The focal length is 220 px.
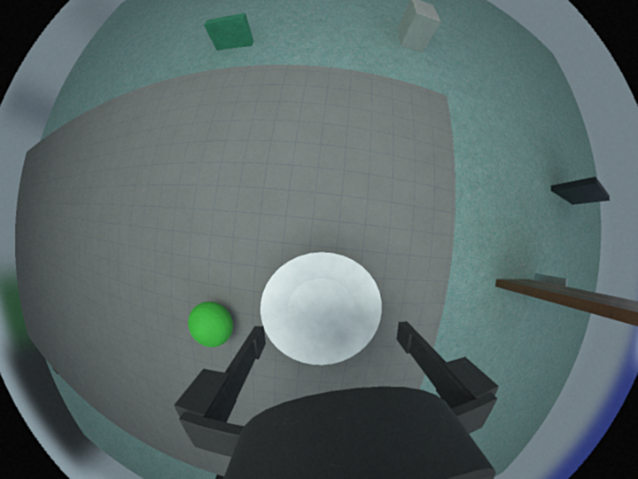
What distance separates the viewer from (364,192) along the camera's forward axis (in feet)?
0.98

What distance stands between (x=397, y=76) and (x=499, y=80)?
1244mm

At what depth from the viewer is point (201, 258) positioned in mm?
294

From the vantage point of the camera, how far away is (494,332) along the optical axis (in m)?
1.11

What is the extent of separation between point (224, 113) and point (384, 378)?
1.713 feet

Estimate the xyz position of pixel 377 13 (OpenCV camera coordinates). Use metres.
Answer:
(0.503, -1.926, 1.054)

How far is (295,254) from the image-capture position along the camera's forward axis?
0.978 ft

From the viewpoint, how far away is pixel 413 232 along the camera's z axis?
30.3cm

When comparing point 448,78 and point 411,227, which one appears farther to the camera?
point 448,78

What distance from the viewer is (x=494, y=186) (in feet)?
3.60

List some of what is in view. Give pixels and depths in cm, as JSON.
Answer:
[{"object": "ball", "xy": [210, 324], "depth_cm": 23.6}, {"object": "plate", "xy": [321, 308], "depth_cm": 29.6}]

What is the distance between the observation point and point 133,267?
29.0 centimetres

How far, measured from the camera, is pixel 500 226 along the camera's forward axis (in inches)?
43.33

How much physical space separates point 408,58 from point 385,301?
1.69 meters

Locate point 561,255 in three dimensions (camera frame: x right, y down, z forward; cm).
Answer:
(240.3, 15.4, 113.8)

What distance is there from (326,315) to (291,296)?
0.06 metres

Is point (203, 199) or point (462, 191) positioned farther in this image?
point (462, 191)
